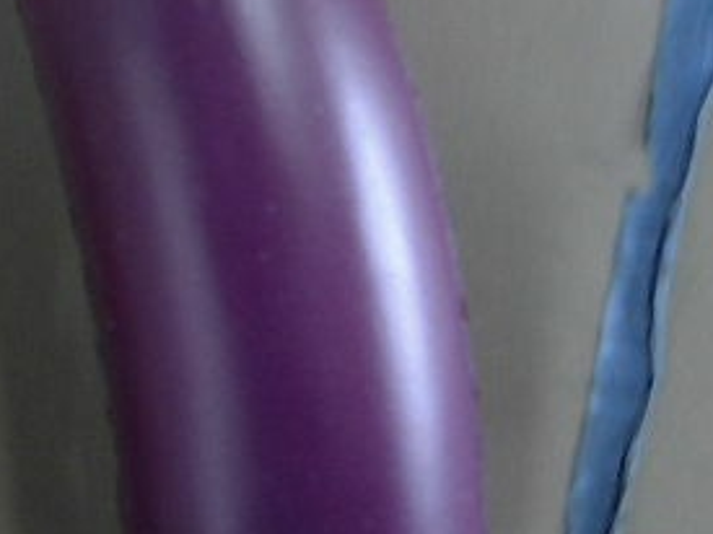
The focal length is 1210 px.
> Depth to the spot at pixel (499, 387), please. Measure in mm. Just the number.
170
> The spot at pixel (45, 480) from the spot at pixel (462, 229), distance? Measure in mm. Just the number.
66
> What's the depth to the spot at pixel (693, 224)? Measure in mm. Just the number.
171
